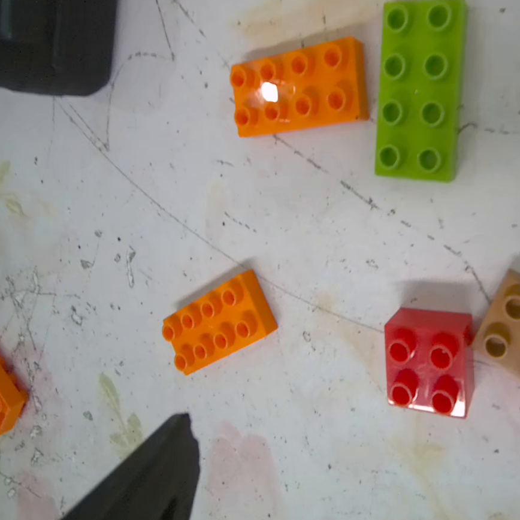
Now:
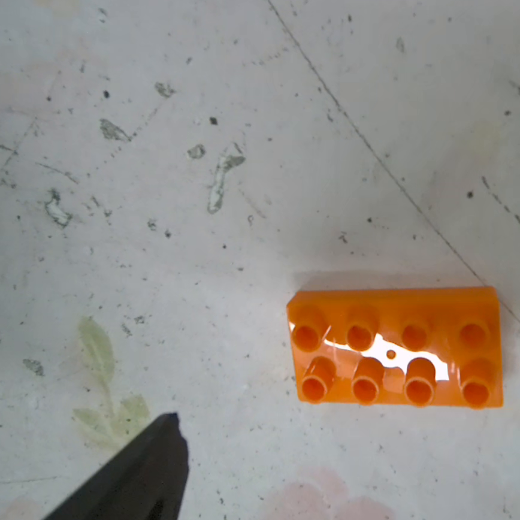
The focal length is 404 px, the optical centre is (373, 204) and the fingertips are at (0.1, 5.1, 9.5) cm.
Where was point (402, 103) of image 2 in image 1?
[182, 192]
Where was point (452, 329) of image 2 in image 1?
[236, 297]
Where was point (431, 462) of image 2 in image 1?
[268, 393]
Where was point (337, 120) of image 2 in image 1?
[161, 213]
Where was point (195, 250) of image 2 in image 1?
[131, 311]
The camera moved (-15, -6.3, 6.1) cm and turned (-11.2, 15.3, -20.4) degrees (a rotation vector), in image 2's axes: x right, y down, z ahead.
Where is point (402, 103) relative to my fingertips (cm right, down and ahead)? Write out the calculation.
In image 1: (182, 192)
Lens distortion: small
With the camera's turn undone = (182, 192) rotated by (11.2, -15.3, 20.4) degrees = (52, -3)
Shift in x = 52 - 402 = -350 px
Pixels from centre = 52 - 373 = -321 px
Depth = (focal length * move right - pixels from centre * move ahead) / shift = (404 * (-15) - (-321) * 6.1) / (-350) = (-6060 - (-1958.1)) / (-350) = -4101.9 / (-350) = 11.7 cm
Right of the camera ~ 0.8 cm
Down from the camera ~ -2.7 cm
Offset = (right, down, depth) - fingertips = (0.8, -2.7, 11.7) - (0.1, 5.1, 9.5) = (0.7, -7.8, 2.2) cm
Is that point where the fingertips would close? no
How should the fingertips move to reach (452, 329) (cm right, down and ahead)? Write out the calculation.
In image 1: (236, 297)
Lens distortion: small
With the camera's turn undone = (236, 297) rotated by (11.2, -15.3, 20.4) degrees = (91, 144)
Shift in x = 91 - 452 = -361 px
Pixels from centre = 91 - 373 = -282 px
Depth = (focal length * move right - pixels from centre * move ahead) / shift = (404 * (-15) - (-282) * 6.1) / (-361) = (-6060 - (-1720.2)) / (-361) = -4339.8 / (-361) = 12.0 cm
Right of the camera ~ 2.4 cm
Down from the camera ~ 3.5 cm
Offset = (right, down, depth) - fingertips = (2.4, 3.5, 12.0) - (0.1, 5.1, 9.5) = (2.3, -1.6, 2.5) cm
Is that point where the fingertips would close? no
